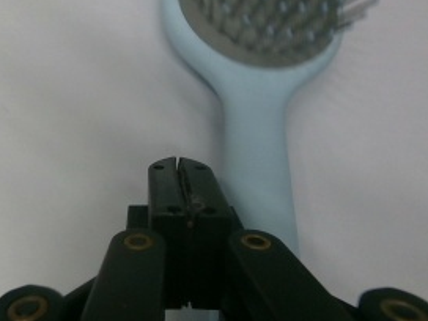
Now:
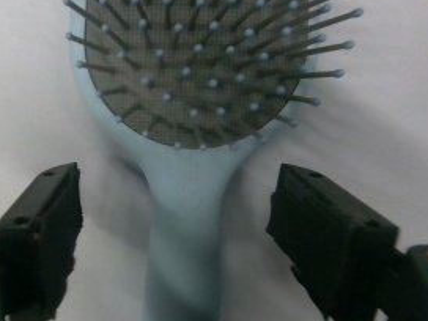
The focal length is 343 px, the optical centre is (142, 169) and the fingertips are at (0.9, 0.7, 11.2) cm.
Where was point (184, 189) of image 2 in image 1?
[255, 102]
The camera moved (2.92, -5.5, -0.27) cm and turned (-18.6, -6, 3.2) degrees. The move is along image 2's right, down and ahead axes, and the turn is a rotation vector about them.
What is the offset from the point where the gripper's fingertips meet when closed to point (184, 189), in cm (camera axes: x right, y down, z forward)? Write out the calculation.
Match in image 1: (255, 102)
Lens distortion: small
Corrected for the turn = (255, 102) rotated by (18.6, 6, -3.2) degrees = (307, -42)
Shift in y = -42 - 189 = -231 px
Pixels from centre = -42 - 169 = -211 px
Depth = (focal length · move down - pixels from centre · move ahead) / shift = (343 · (-5.5) - (-211) · (-0.27)) / (-231) = (-1886.5 - 56.97) / (-231) = -1943.47 / (-231) = 8.4 cm
Right of the camera = (x - centre x) · depth / focal length = (184 - 142) · 8.4 / 343 = 1.0 cm
Down from the camera = (y - centre y) · depth / focal length = (189 - 169) · 8.4 / 343 = 0.5 cm
Offset = (right, down, depth) - fingertips = (1.0, 0.5, 8.4) - (0.9, 0.7, 11.2) = (0.1, -0.2, -2.8) cm
Would closing now pinch that exact spot? maybe
